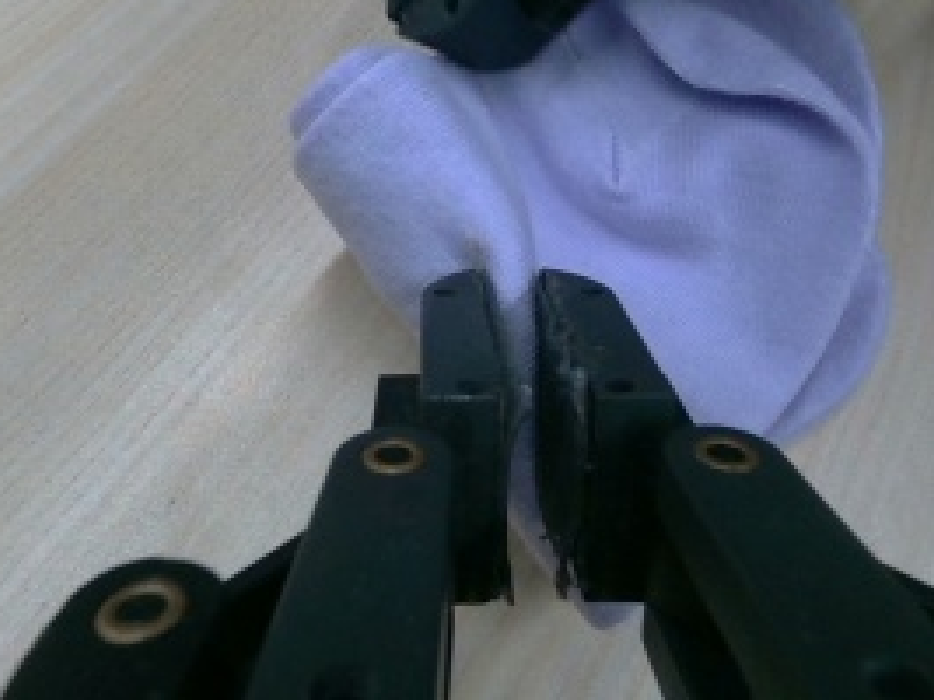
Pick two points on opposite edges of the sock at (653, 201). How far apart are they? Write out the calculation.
Actual size: about 8.3 cm
Edge pixels: (327, 215), (879, 192)
Apparent size = sqrt((879 - 327)^2 + (215 - 192)^2) = 552 px
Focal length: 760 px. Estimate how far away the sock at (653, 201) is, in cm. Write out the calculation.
Depth = focal length * actual size / apparent size = 760 * 8.3 / 552 = 11.4 cm
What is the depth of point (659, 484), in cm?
6.7
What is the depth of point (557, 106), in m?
0.121
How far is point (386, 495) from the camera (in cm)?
6.3
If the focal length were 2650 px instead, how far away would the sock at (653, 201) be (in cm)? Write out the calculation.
Depth = focal length * actual size / apparent size = 2650 * 8.3 / 552 = 39.8 cm
